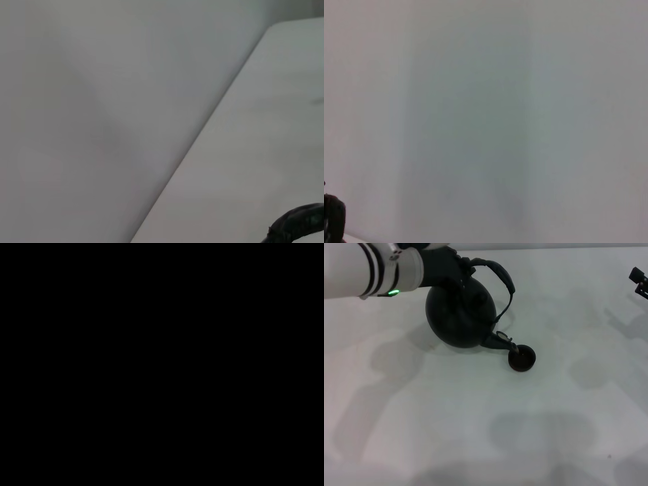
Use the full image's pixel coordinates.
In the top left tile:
| the point at (151, 186) distance to camera | 47.6cm |
| real distance the pale wall at (100, 101) to the point at (87, 68) | 4.2cm |
| measured depth of the pale wall at (100, 101) | 38.4cm |
